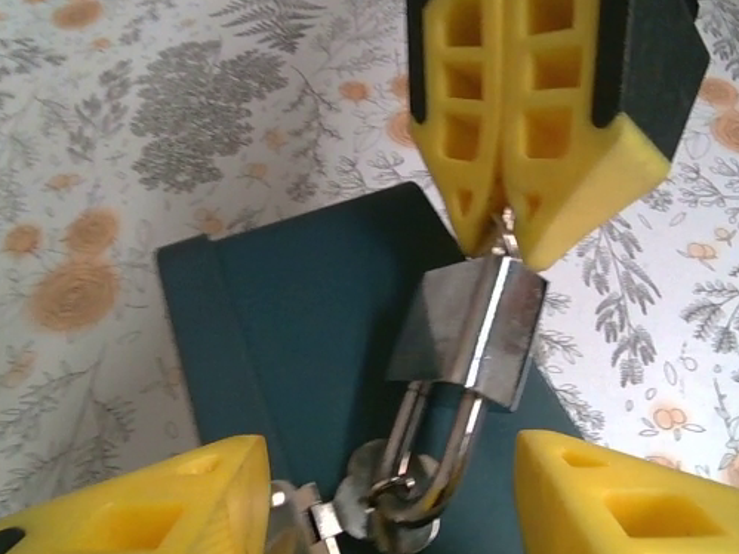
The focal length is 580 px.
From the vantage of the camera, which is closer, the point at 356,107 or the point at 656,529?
the point at 656,529

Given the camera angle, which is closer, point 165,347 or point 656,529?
point 656,529

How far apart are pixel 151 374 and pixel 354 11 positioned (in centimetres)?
31.8

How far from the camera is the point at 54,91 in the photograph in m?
0.40

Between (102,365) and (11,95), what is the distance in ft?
0.80

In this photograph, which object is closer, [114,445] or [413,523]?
[413,523]

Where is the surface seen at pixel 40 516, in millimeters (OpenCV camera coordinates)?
(-39, 28, 69)

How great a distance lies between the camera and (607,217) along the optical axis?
0.414 ft

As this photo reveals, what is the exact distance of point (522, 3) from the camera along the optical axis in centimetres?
10.9

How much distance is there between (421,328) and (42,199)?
1.011 ft

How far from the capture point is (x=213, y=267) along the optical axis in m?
0.15

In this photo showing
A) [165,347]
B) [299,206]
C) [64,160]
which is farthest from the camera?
[64,160]

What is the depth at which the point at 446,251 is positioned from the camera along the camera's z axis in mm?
151

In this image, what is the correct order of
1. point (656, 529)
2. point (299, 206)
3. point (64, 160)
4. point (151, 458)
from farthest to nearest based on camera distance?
1. point (64, 160)
2. point (299, 206)
3. point (151, 458)
4. point (656, 529)

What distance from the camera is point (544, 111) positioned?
112 mm

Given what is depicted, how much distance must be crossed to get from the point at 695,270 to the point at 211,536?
0.29 metres

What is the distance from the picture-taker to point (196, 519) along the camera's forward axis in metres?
0.07

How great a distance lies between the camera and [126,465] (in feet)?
0.82

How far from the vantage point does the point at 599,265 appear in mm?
296

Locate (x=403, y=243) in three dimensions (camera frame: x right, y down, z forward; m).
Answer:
(0.009, -0.009, 0.153)

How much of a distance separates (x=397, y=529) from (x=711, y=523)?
5.6cm

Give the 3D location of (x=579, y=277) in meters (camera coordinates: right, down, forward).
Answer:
(0.107, 0.000, 0.293)

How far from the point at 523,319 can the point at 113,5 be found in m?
0.49
